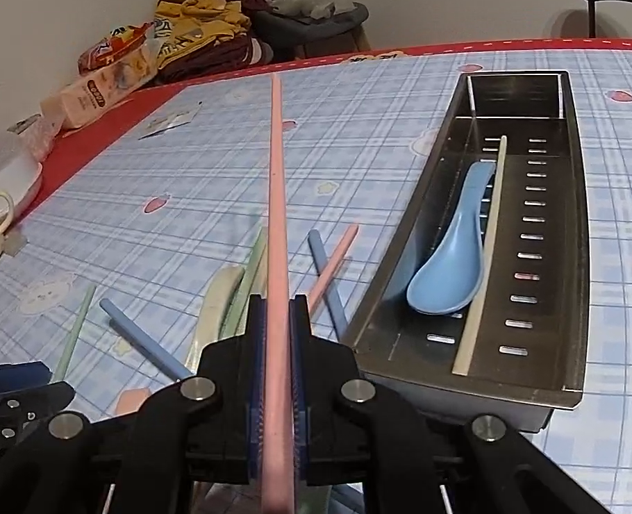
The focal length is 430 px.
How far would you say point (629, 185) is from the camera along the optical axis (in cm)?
23.2

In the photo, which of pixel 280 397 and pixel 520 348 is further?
pixel 520 348

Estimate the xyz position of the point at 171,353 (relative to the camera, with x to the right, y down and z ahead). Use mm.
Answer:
(-86, 61, 245)

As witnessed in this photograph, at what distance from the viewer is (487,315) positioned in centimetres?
20.6

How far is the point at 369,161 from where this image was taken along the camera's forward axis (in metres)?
0.34

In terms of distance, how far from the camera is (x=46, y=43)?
732 mm

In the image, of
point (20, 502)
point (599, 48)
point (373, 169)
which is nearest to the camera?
point (20, 502)

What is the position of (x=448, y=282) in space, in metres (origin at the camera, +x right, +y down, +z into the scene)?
(0.069, 0.014, 0.214)

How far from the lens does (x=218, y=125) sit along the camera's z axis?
0.51 meters

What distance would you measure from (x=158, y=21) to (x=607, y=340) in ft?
3.87

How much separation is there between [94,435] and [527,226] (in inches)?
9.73

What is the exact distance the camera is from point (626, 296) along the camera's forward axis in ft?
0.59

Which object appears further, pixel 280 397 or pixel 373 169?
pixel 373 169

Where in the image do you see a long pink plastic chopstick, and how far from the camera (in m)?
(276, 221), 0.147 m

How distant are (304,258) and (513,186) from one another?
0.497 feet

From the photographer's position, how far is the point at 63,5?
73.9cm

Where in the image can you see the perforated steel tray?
(572, 262)

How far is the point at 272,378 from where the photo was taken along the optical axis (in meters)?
0.10

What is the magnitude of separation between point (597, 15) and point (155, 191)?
3.937ft
